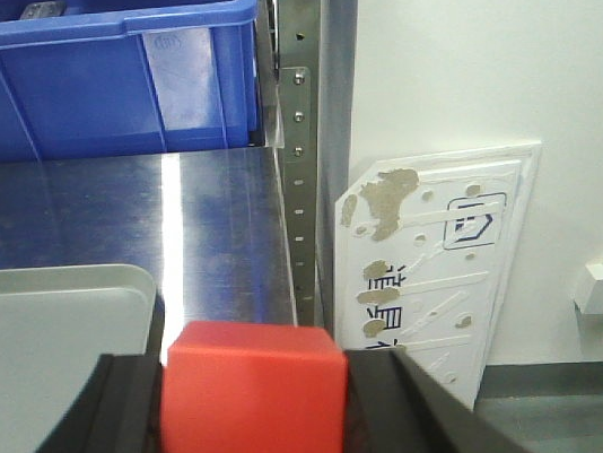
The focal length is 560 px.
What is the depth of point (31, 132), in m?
0.62
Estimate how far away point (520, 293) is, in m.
1.02
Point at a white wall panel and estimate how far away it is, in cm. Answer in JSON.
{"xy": [431, 269], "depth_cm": 94.2}
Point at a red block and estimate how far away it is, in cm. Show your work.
Location: (253, 421)
Edges: (161, 422), (342, 432)
Apparent size = √((342 − 161)² + (432 − 422)²) = 181 px
True size ≈ 3.2 cm
Distance from the camera = focal length × true size / apparent size = 560 × 3.2 / 181 = 9.9 cm
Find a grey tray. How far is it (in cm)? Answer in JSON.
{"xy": [2, 359], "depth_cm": 38.8}
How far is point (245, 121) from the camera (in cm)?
64.4
